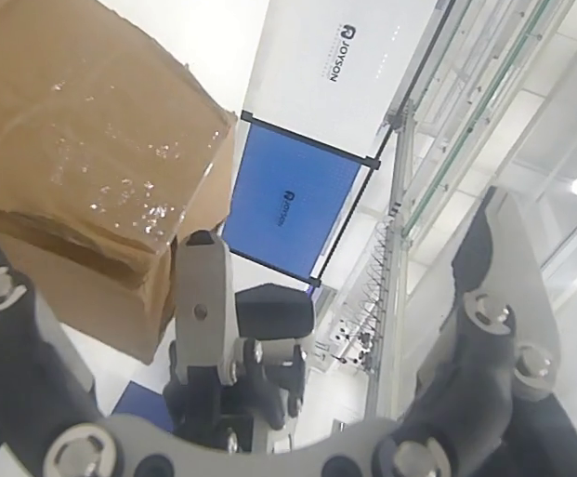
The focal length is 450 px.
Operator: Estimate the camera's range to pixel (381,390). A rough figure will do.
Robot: 267 inches.
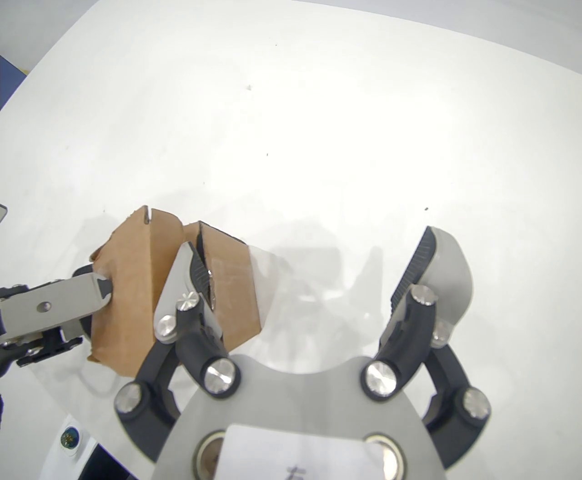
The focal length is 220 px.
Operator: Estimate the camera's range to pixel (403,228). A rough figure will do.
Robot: 8 inches.
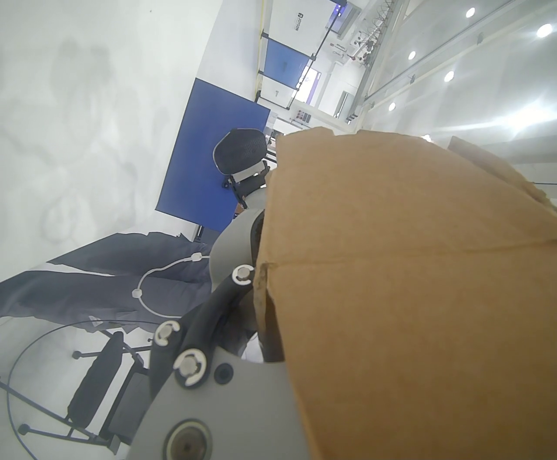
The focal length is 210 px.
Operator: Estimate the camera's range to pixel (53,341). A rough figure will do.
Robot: 47 inches.
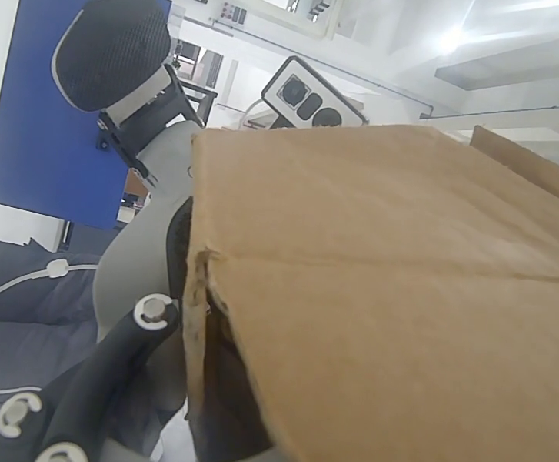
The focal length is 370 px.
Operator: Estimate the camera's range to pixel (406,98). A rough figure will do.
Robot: 263 inches.
